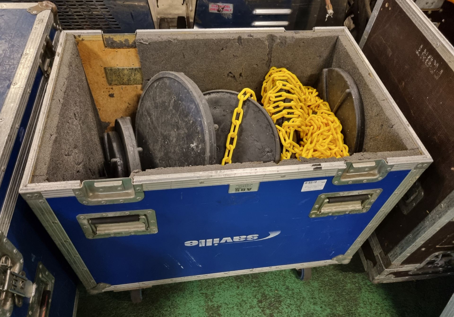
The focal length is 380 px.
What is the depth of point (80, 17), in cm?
109.7
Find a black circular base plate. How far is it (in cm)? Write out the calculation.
Pixel: (174, 123)
Opposite edges: (162, 71), (183, 165)
Apparent size = sqrt((183 - 162)^2 + (165 - 71)^2) = 96 px
Actual size ≈ 22.6 cm
Distance from the camera = focal length * actual size / apparent size = 380 * 22.6 / 96 = 89.5 cm
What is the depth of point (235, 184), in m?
0.726
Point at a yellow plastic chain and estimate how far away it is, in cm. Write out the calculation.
Pixel: (302, 118)
Opposite edges: (267, 73), (336, 157)
Apparent size = sqrt((336 - 267)^2 + (157 - 73)^2) = 109 px
Actual size ≈ 29.3 cm
Distance from the camera = focal length * actual size / apparent size = 380 * 29.3 / 109 = 102.1 cm
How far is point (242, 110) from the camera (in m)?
0.957
